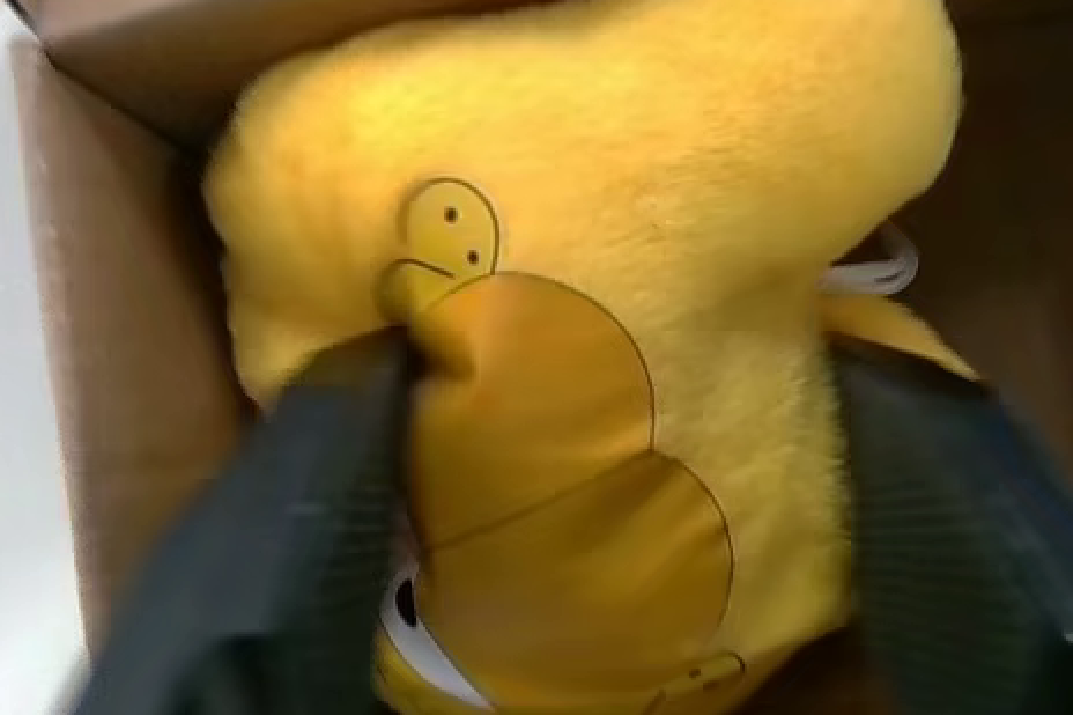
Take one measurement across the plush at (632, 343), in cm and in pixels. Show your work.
Real size ≈ 7.3 cm
Endpoints: (543, 5), (730, 712)
Size in pixels = √((730 - 543)² + (712 - 5)²) = 731 px
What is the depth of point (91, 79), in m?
0.088
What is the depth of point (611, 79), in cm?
8.4
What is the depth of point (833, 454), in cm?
9.1
